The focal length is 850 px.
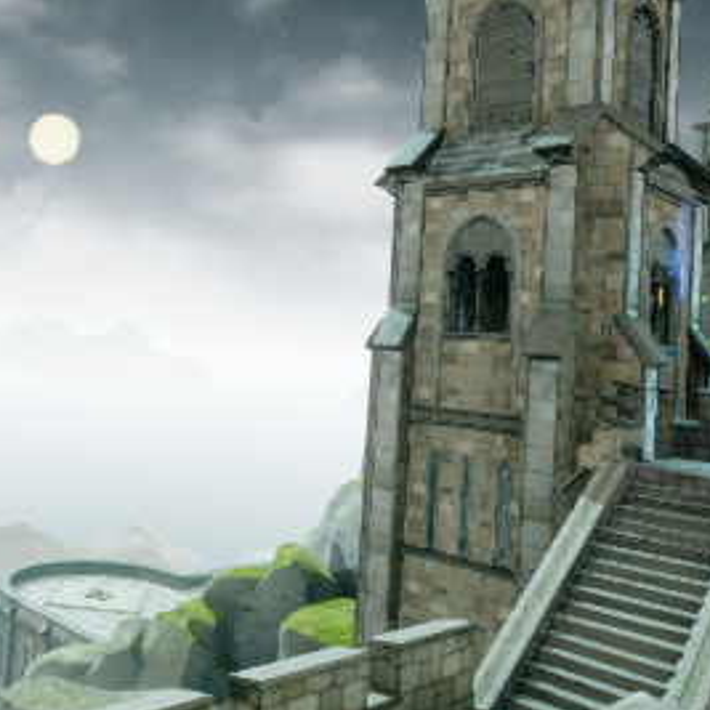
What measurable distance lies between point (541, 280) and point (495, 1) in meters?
7.92

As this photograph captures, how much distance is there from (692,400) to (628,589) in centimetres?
874

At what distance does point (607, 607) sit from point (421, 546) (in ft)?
22.4

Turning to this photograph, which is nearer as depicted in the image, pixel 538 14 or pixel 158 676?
pixel 538 14

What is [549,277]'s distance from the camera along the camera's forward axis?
70.7 ft

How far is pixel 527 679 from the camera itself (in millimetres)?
16077

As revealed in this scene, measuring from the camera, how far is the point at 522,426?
71.2 feet

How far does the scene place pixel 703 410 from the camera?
22428mm

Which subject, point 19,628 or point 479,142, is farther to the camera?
point 19,628

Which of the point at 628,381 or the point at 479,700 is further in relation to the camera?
the point at 628,381

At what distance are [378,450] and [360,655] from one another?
10.8m

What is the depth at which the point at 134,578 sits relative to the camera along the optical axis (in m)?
57.9

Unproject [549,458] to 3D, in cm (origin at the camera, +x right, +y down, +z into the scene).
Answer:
(410, 225, 2085)

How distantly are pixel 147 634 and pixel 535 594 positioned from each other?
19.1 m

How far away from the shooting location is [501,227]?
22.3 m

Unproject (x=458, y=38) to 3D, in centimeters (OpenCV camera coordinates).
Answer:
(269, -883, 2417)

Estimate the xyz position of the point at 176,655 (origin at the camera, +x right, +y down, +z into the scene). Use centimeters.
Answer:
(-634, 1036, 2966)

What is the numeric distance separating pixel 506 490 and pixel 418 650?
8641 mm

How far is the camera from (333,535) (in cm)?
3259

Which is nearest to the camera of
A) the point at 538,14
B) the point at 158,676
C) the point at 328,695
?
the point at 328,695

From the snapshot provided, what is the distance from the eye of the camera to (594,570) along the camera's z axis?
17.9 meters

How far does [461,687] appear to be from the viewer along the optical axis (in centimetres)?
1518

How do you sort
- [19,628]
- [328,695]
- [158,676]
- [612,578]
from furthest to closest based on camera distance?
[19,628] > [158,676] > [612,578] > [328,695]
